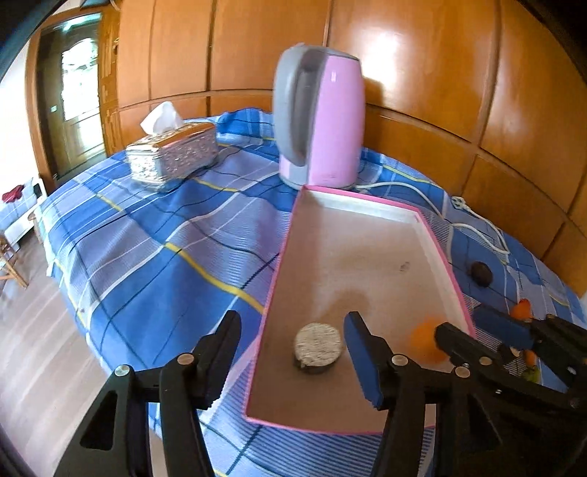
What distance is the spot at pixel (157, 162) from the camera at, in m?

Looks like 0.32 m.

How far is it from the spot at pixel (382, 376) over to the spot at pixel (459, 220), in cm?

I'd say 45 cm.

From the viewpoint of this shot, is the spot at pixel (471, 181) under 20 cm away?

no

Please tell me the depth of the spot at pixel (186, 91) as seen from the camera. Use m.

Looks like 0.58 m.

